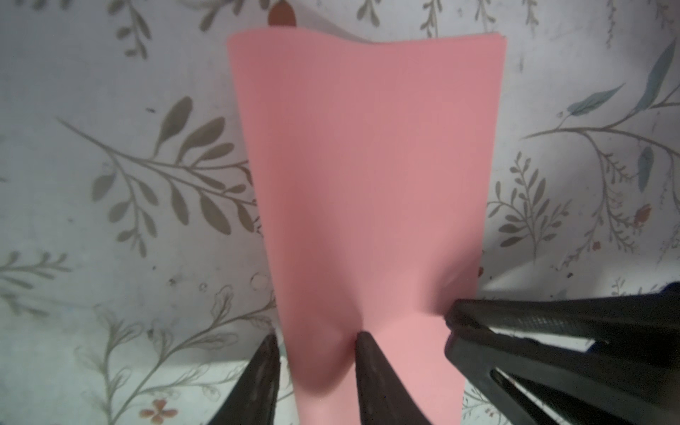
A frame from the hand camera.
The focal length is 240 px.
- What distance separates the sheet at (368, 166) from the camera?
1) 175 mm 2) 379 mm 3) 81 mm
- 3
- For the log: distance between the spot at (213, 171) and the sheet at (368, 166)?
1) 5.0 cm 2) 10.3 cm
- 1
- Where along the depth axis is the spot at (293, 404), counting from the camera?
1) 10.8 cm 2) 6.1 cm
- 1
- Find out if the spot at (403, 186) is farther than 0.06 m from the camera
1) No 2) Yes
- 2
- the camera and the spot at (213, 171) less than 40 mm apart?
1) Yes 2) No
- 2
